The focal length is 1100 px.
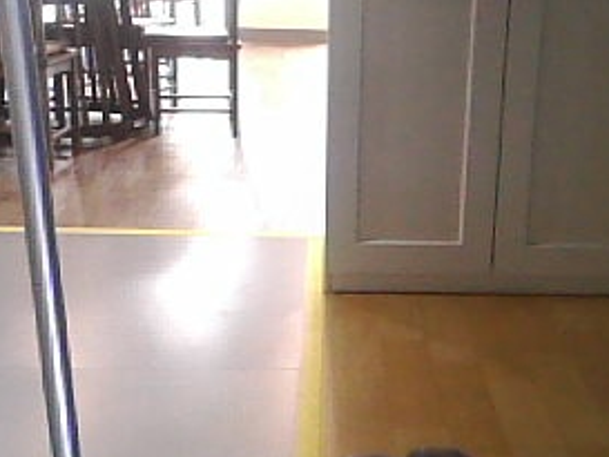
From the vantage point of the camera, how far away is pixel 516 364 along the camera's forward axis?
8.996 ft

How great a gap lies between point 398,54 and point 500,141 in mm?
386

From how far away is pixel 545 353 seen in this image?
2.809m

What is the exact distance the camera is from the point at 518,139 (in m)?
3.148

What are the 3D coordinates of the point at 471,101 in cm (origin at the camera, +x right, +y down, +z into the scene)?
(47.5, -36.2, 312.7)

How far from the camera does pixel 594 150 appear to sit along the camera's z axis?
123.56 inches

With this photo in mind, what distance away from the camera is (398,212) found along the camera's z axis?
324.8cm

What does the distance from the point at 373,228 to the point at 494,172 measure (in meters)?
0.391

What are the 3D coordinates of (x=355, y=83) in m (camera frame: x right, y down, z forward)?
(0.145, -0.410, 3.142)

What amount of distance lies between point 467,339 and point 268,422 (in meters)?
0.711

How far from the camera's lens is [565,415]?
96.00 inches

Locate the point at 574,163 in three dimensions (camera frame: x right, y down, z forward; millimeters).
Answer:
(779, -187, 3154)

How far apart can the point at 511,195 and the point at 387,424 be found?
104.3cm

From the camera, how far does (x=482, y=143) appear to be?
316.1 centimetres

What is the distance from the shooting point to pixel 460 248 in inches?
128.23

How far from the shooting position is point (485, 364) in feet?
8.997

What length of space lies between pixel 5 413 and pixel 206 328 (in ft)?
2.118

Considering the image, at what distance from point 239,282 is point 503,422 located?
1.156m
